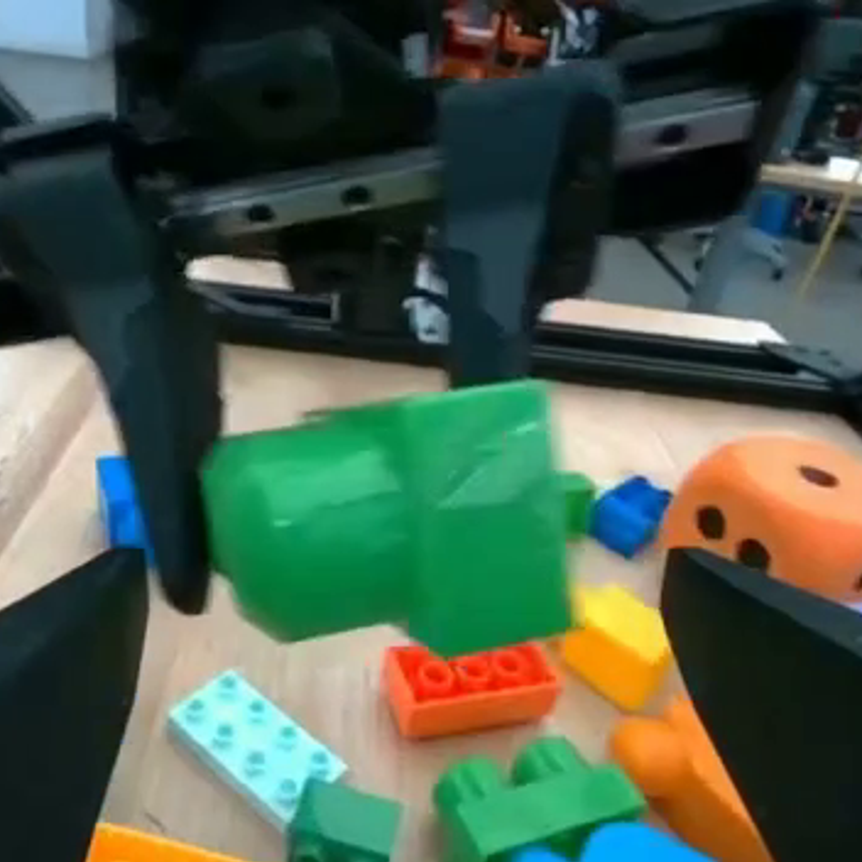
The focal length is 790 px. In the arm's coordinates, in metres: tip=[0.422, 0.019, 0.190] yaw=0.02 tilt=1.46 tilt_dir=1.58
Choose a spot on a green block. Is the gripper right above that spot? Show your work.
Green block: pixel (344, 824)
Going straight down, the gripper lands: below the picture
Offset right in the picture ≈ 0.006 m
Offset up in the picture ≈ 0.074 m
Picture right, in the arm's axes = (cos(yaw), sin(yaw)) = (cos(0.02), sin(0.02)) = (1.000, 0.020)
Picture up, in the arm's axes = (-sin(yaw), cos(yaw)) = (-0.020, 1.000)
Move = offset right · picture right + offset up · picture up = 0.006 · (1.000, 0.020) + 0.074 · (-0.020, 1.000) = (0.005, 0.074) m
Goal = tip + move = (0.422, 0.019) + (0.005, 0.074) = (0.427, 0.093) m
Distance to move = √(0.005² + 0.074²) = 0.074 m
Lined up (within 0.02 m)? 0.074 ≥ 0.02, so no
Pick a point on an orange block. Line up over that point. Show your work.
Orange block: pixel (486, 689)
Going straight down, the gripper lands: below the picture
Offset right in the picture ≈ 0.065 m
Offset up in the picture ≈ 0.147 m
Picture right, in the arm's axes = (cos(yaw), sin(yaw)) = (cos(0.02), sin(0.02)) = (1.000, 0.020)
Picture up, in the arm's axes = (-sin(yaw), cos(yaw)) = (-0.020, 1.000)
Move = offset right · picture right + offset up · picture up = 0.065 · (1.000, 0.020) + 0.147 · (-0.020, 1.000) = (0.062, 0.148) m
Goal = tip + move = (0.422, 0.019) + (0.062, 0.148) = (0.484, 0.167) m
Distance to move = √(0.062² + 0.148²) = 0.160 m
Lined up before the move (within 0.02 m)? 0.160 ≥ 0.02, so no
